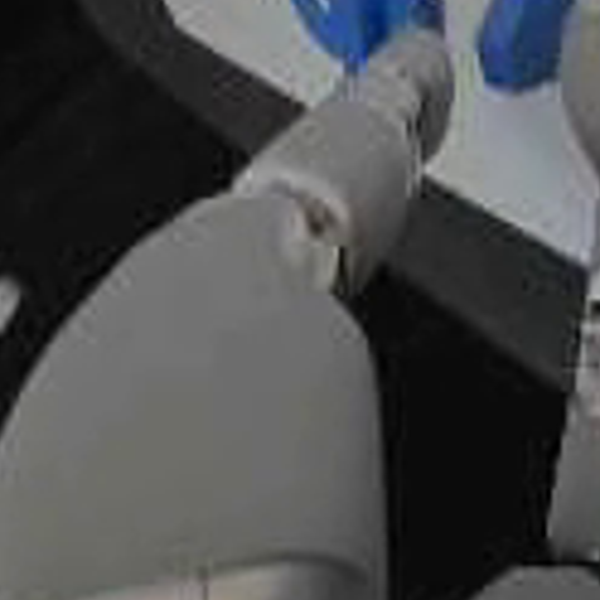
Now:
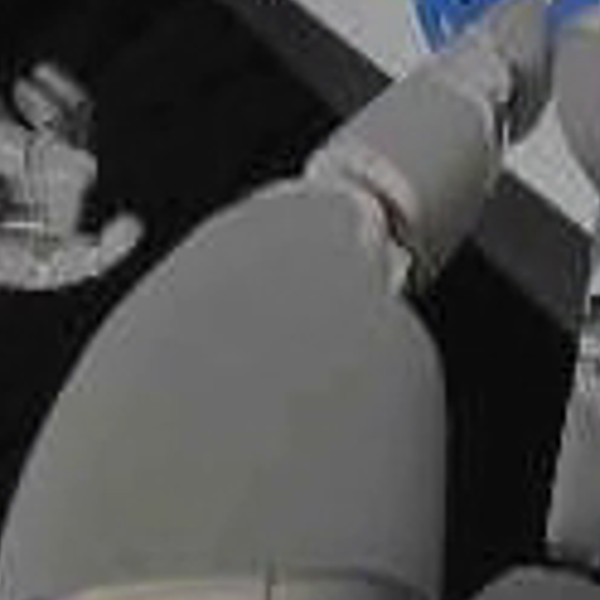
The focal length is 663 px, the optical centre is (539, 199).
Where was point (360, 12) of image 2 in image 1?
[239, 15]
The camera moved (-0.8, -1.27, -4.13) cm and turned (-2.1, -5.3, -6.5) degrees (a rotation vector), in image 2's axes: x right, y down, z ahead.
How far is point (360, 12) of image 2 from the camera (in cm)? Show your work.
Match in image 1: (239, 15)
Lens distortion: too large to triangulate
Depth by eye ≈ 34.7 cm
